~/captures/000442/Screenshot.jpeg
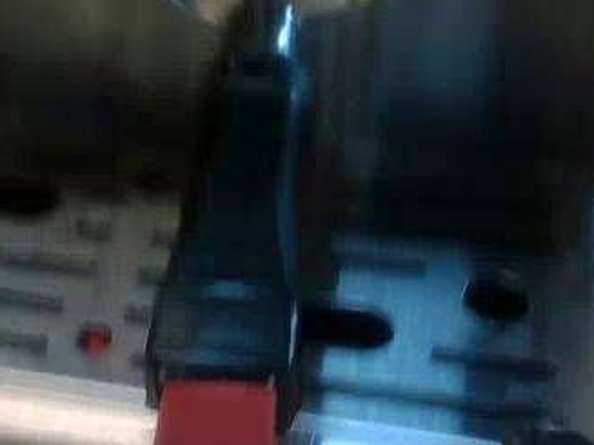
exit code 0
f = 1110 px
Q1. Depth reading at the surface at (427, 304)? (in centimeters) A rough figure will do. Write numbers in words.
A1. thirty-three centimetres

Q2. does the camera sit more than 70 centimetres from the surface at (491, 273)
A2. no

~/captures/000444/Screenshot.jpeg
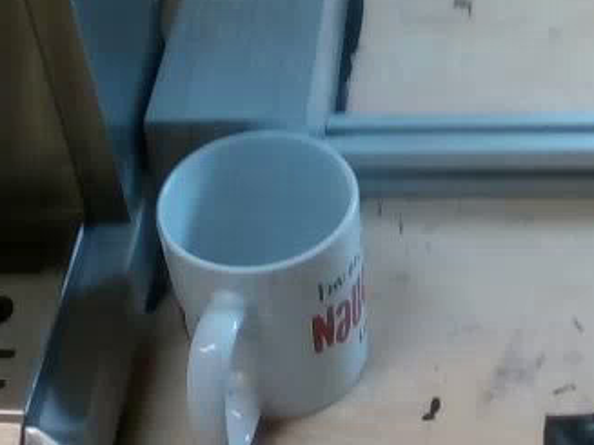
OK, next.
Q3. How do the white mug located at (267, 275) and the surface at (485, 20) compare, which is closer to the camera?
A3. the white mug located at (267, 275)

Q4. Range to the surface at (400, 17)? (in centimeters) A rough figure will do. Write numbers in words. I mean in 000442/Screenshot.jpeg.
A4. thirty-four centimetres

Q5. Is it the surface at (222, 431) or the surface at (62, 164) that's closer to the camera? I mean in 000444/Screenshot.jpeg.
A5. the surface at (222, 431)

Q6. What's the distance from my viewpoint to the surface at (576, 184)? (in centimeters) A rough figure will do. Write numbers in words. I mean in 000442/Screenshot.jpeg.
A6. thirty-seven centimetres

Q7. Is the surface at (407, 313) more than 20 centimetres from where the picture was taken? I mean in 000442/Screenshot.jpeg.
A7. yes

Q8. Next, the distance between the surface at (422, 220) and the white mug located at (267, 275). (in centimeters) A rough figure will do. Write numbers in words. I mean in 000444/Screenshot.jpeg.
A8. sixteen centimetres

